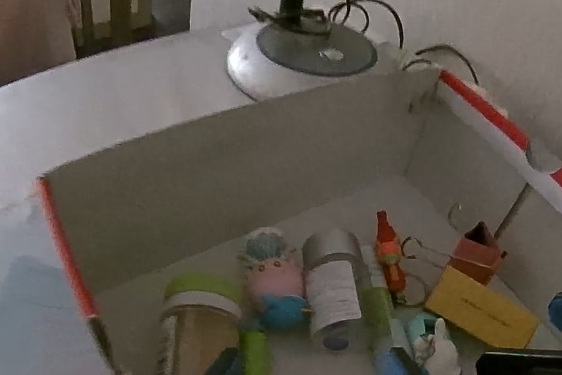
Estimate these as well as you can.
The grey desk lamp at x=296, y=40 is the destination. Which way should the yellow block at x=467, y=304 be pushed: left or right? Left
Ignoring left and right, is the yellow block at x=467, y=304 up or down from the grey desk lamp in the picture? Down
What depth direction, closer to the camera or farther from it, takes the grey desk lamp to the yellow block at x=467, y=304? Closer
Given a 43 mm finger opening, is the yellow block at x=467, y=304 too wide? No
